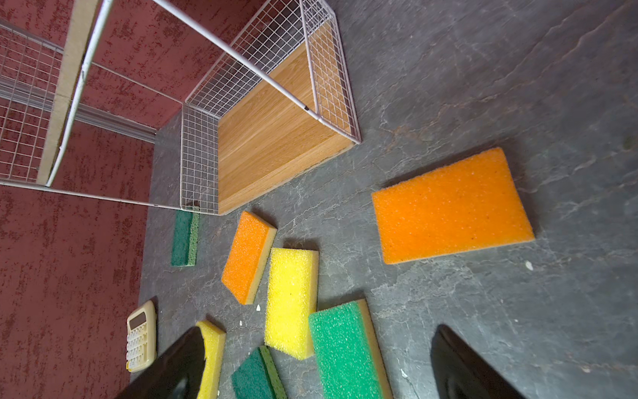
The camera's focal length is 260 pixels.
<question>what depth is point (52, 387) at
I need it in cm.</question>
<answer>57.6 centimetres</answer>
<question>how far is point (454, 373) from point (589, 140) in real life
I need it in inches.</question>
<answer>8.1 inches</answer>
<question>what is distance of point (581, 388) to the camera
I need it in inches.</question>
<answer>6.8 inches</answer>
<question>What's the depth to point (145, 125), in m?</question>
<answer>0.814 metres</answer>
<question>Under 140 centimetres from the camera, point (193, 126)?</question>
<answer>Yes</answer>
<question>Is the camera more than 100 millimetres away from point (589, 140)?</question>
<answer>Yes</answer>
